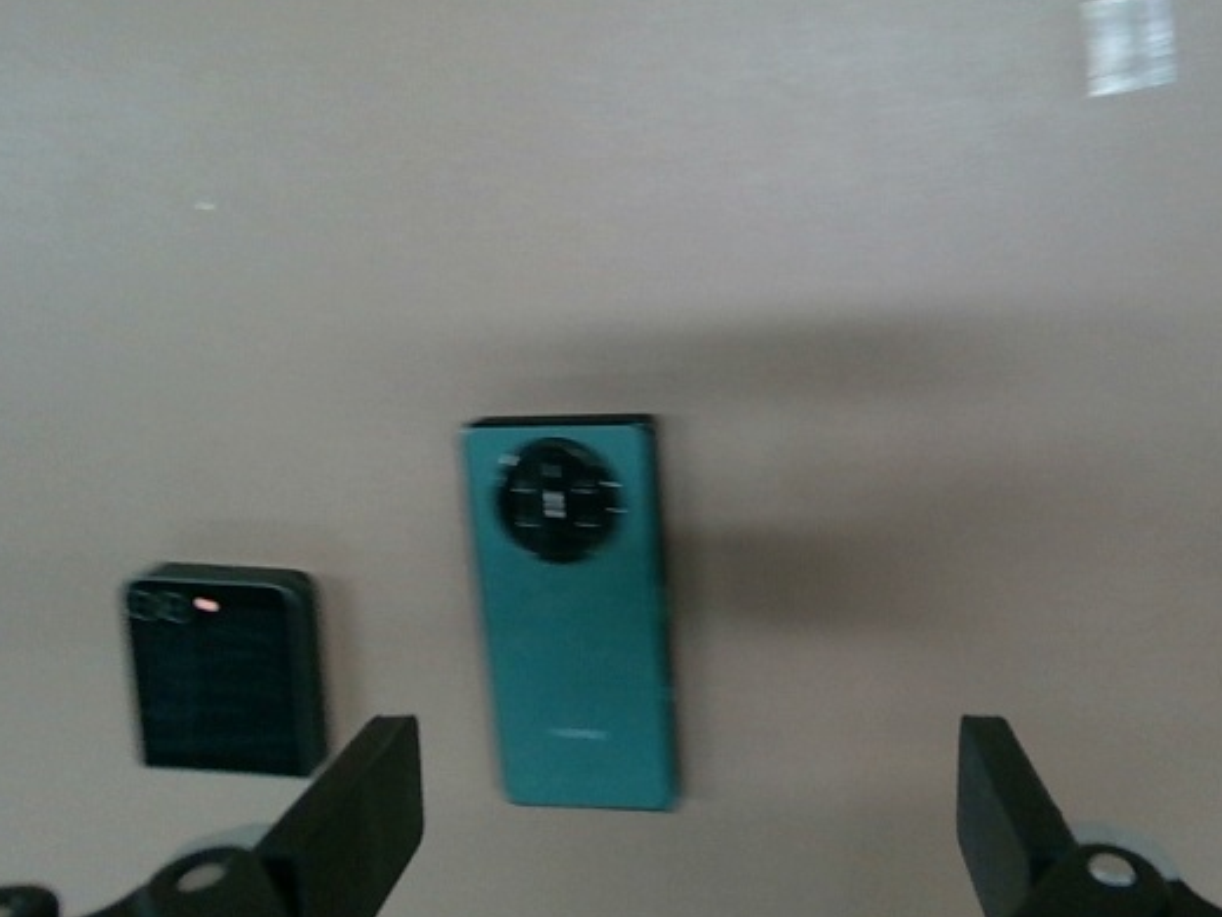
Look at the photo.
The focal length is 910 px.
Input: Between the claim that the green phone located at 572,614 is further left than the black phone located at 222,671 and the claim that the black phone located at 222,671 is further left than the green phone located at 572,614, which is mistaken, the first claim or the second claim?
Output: the first claim
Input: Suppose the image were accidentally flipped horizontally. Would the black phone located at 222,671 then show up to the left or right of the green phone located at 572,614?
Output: right
